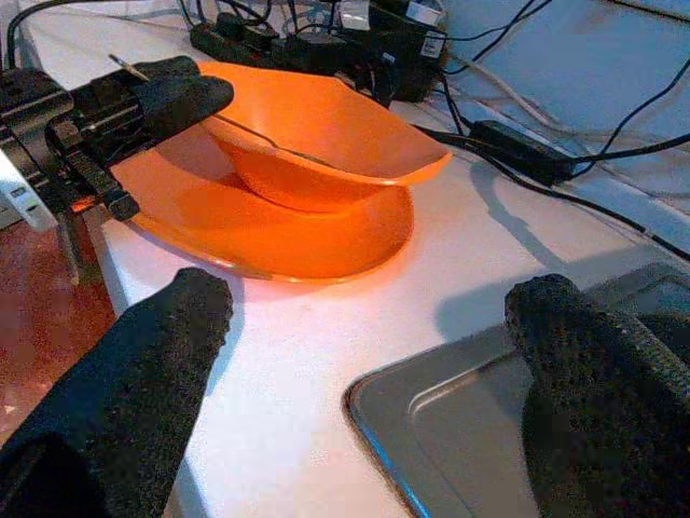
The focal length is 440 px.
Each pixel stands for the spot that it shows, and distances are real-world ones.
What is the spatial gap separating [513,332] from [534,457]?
14.7cm

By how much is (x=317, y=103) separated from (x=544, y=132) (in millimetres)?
337

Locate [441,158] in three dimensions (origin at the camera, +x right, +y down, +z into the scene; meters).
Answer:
(0.069, -0.066, 0.309)

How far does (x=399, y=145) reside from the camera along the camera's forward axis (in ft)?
1.143

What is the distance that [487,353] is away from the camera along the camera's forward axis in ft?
0.846

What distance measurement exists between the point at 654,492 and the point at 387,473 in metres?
0.132

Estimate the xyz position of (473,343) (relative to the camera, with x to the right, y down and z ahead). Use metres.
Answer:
(0.078, 0.055, 0.261)

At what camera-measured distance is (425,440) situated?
7.74 inches

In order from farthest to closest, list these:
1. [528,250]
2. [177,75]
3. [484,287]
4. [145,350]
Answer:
1. [528,250]
2. [484,287]
3. [177,75]
4. [145,350]

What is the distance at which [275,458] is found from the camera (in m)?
0.172

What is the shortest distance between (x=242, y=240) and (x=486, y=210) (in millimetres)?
261

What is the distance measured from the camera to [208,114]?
242 millimetres

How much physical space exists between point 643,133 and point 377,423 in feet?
1.531

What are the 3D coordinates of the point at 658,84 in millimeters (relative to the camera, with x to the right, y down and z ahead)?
(332, -176, 461)

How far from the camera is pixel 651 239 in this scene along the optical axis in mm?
475

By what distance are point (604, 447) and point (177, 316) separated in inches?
2.95

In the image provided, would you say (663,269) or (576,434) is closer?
(576,434)

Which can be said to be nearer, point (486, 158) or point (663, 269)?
point (663, 269)

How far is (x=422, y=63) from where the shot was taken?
639 mm

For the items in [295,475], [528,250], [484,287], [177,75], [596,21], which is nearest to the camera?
[295,475]

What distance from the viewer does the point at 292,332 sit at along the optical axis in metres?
0.228

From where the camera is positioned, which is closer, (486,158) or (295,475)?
(295,475)

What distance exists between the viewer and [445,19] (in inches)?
25.86
